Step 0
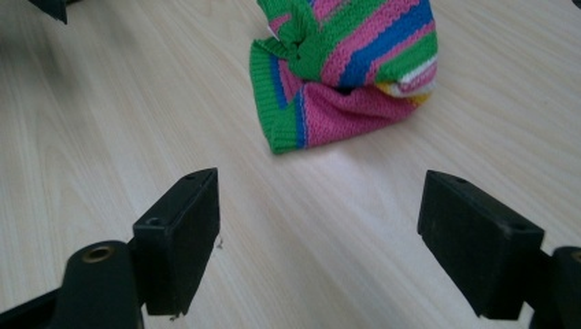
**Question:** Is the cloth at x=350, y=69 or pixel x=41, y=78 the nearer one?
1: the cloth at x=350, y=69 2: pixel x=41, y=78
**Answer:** 1: the cloth at x=350, y=69

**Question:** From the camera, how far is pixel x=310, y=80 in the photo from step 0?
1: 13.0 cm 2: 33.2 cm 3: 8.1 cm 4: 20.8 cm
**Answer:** 4: 20.8 cm

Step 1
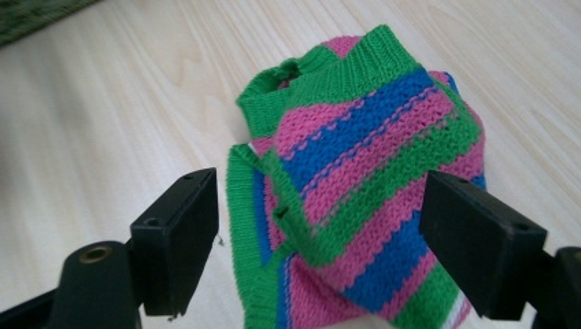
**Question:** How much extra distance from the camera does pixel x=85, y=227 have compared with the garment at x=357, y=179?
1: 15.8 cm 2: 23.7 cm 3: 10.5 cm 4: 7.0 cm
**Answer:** 4: 7.0 cm

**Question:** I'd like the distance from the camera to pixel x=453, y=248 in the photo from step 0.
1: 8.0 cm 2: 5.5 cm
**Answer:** 1: 8.0 cm

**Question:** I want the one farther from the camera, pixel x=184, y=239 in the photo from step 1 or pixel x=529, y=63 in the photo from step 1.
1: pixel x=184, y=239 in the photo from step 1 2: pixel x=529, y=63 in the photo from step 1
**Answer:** 2: pixel x=529, y=63 in the photo from step 1

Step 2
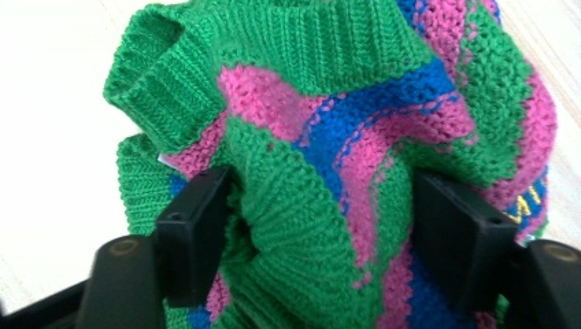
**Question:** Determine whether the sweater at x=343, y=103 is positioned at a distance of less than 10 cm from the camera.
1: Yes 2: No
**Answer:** 1: Yes

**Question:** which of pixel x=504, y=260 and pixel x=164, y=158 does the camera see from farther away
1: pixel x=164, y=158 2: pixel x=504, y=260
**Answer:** 1: pixel x=164, y=158

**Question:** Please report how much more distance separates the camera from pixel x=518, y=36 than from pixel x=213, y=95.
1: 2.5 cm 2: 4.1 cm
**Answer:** 2: 4.1 cm

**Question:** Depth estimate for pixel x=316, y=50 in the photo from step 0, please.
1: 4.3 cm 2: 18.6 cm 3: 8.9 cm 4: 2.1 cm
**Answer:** 2: 18.6 cm

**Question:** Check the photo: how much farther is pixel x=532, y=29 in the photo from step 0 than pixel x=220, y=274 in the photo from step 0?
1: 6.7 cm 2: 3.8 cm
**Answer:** 1: 6.7 cm

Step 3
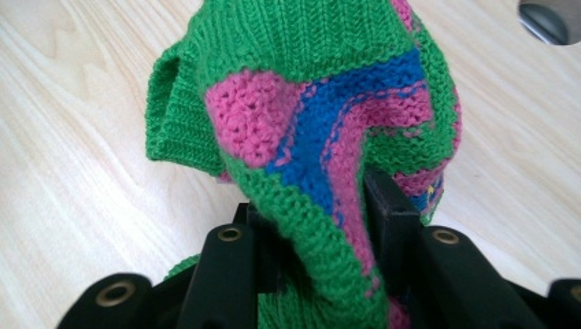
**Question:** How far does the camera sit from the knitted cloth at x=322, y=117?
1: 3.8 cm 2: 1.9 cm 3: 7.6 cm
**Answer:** 3: 7.6 cm

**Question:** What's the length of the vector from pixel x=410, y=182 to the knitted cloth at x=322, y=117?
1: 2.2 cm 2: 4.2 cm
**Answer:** 2: 4.2 cm

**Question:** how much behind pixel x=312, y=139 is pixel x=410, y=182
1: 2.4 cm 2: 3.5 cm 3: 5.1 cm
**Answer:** 1: 2.4 cm

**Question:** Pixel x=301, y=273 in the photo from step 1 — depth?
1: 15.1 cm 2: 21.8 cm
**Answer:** 1: 15.1 cm

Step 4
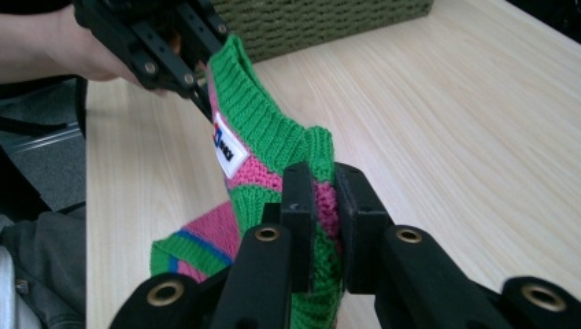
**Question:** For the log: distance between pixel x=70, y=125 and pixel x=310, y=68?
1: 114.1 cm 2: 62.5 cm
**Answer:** 1: 114.1 cm

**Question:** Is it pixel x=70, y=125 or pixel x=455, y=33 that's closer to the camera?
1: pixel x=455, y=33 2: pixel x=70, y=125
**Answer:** 1: pixel x=455, y=33

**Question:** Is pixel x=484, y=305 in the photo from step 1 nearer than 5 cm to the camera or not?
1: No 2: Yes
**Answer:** 1: No

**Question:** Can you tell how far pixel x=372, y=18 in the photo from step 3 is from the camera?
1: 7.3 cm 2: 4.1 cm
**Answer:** 1: 7.3 cm

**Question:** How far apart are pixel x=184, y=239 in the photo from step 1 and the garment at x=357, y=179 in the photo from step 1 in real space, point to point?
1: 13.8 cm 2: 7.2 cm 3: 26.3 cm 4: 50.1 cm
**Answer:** 2: 7.2 cm

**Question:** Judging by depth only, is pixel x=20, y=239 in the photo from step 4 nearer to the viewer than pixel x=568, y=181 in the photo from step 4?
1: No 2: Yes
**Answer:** 1: No

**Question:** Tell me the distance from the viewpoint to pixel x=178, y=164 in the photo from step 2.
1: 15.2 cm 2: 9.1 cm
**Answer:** 2: 9.1 cm

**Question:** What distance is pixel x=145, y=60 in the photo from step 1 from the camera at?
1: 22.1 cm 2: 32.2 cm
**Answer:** 1: 22.1 cm

